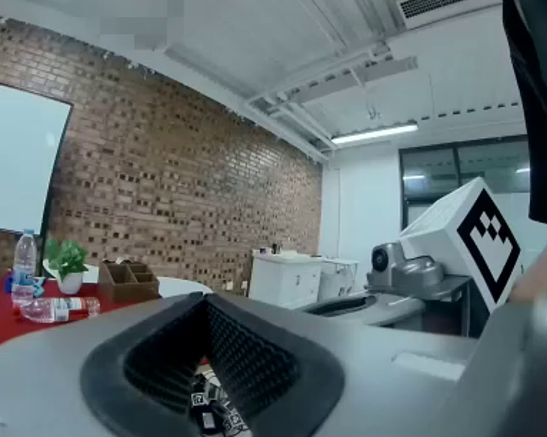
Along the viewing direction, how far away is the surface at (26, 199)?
71.3 centimetres
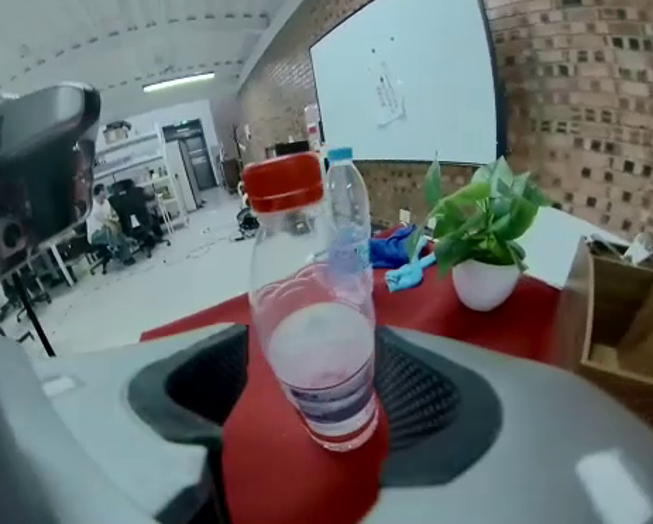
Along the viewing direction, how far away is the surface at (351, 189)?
25.1 centimetres
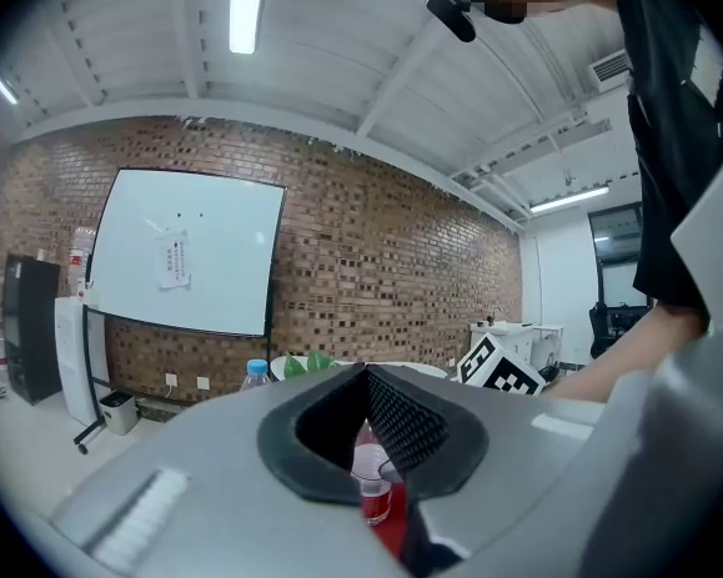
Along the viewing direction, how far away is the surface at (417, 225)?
187.0 centimetres
